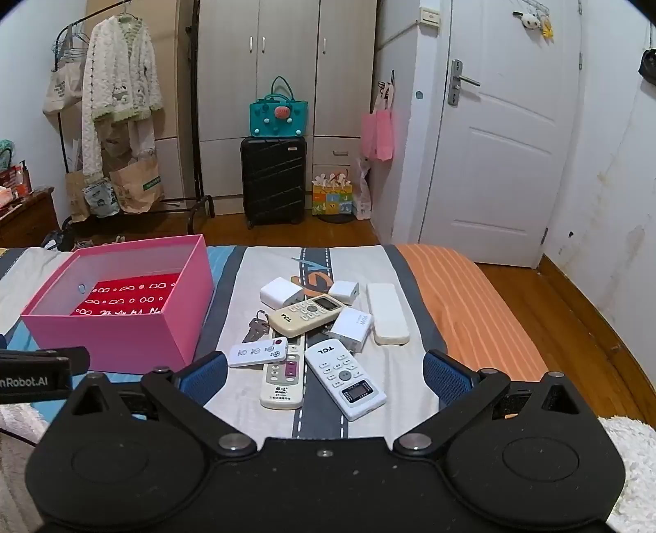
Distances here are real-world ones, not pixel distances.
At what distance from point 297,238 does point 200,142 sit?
0.841 meters

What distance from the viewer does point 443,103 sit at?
1.083 m

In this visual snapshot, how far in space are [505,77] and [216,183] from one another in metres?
1.707

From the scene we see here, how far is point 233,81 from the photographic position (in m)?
1.404

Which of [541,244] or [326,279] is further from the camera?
[541,244]

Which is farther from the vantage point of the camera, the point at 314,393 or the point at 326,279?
the point at 326,279

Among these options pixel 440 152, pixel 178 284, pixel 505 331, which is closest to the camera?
pixel 178 284

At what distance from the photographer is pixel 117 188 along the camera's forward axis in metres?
1.398

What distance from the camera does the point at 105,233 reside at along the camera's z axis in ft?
5.237

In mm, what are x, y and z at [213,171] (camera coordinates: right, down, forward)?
(-681, -691, 1696)

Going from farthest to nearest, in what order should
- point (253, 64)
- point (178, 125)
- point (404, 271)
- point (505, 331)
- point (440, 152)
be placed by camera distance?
1. point (178, 125)
2. point (253, 64)
3. point (440, 152)
4. point (404, 271)
5. point (505, 331)

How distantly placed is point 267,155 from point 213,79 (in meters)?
0.594

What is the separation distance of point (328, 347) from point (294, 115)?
56.32 inches

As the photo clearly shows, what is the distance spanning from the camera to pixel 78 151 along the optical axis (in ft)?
4.273

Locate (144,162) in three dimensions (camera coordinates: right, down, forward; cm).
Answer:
(-105.7, -71.7, 146.2)

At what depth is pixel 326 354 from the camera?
0.397 meters

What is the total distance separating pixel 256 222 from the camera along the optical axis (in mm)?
1761

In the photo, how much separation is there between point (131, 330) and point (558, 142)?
5.938 feet

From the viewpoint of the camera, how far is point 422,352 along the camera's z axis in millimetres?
417

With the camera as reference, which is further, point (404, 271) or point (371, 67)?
point (371, 67)

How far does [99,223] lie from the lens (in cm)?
168.3

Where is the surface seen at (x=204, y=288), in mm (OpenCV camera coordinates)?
(-191, 5, 458)

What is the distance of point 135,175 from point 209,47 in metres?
0.853
